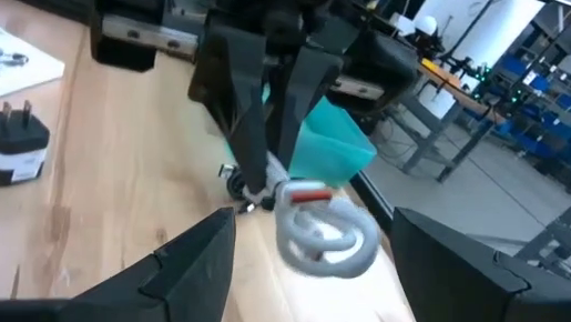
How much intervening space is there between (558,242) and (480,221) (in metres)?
0.77

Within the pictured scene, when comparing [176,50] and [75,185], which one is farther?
[75,185]

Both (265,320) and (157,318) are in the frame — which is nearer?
(157,318)

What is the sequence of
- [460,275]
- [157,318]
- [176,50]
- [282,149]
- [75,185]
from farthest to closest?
[75,185] → [176,50] → [282,149] → [460,275] → [157,318]

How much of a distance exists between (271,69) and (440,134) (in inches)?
125.82

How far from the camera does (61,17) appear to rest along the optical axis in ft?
1.55

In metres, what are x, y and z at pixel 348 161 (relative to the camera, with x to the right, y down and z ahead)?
(0.077, 0.001, 0.442)

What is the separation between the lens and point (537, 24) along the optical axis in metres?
3.94

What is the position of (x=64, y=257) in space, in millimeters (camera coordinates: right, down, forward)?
(-134, 58, 218)

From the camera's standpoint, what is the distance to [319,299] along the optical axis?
0.30 meters

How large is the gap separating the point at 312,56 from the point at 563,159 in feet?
17.39

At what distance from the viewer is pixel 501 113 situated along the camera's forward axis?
3104mm

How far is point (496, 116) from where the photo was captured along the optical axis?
9.981 ft

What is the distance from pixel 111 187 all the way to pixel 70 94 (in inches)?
5.12

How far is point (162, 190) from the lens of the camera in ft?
1.01

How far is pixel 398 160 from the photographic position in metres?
3.29

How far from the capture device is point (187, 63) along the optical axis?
0.56 meters

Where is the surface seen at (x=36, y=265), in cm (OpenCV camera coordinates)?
(-14.3, 6.0, 20.5)

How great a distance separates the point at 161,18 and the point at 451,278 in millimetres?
179

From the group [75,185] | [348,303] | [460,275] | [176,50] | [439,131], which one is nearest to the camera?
[460,275]

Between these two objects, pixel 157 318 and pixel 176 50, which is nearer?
pixel 157 318

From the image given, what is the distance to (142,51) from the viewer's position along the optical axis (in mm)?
202

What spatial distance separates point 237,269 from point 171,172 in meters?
0.11
